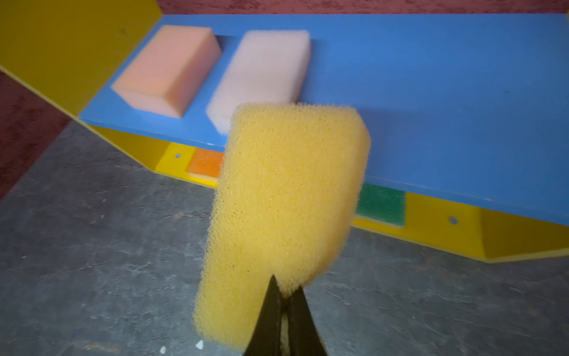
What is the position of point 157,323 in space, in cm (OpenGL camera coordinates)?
(-16.2, -18.5, -26.3)

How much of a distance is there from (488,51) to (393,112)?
0.370 ft

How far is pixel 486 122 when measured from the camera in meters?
0.155

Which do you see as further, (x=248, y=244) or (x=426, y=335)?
(x=426, y=335)

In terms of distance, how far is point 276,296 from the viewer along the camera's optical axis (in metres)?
0.078

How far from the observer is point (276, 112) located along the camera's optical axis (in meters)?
0.106

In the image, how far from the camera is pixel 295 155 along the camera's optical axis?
0.315ft

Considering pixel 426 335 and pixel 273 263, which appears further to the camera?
pixel 426 335

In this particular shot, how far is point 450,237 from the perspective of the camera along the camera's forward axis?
0.244 m

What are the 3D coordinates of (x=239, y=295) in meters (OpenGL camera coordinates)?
(-0.019, -0.052, -0.091)

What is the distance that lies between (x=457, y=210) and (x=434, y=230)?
40 millimetres

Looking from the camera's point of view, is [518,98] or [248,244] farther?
[518,98]

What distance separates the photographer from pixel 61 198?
1.243 feet

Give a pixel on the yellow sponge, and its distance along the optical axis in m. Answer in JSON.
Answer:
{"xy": [286, 200], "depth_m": 0.092}

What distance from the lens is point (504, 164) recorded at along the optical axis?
14.0 cm

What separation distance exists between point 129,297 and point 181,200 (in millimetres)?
142

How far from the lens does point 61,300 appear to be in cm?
29.5

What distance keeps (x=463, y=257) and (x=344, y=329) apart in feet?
0.544
